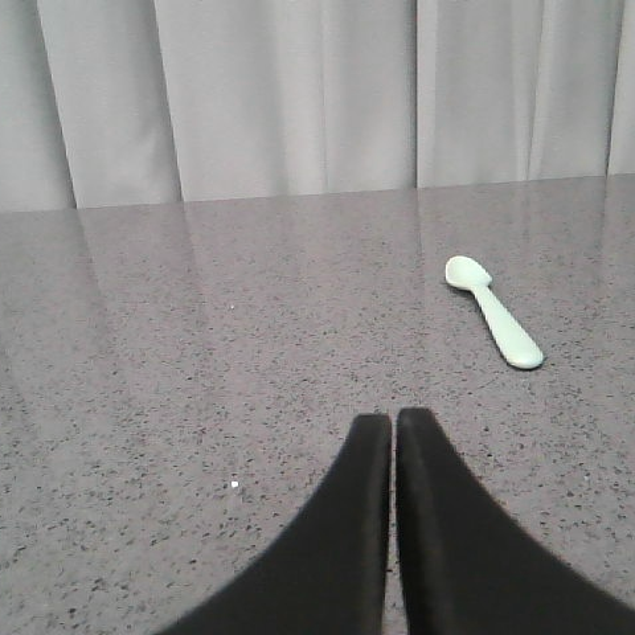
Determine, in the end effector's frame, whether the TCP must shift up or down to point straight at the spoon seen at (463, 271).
down
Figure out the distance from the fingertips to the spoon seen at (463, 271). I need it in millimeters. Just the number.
380
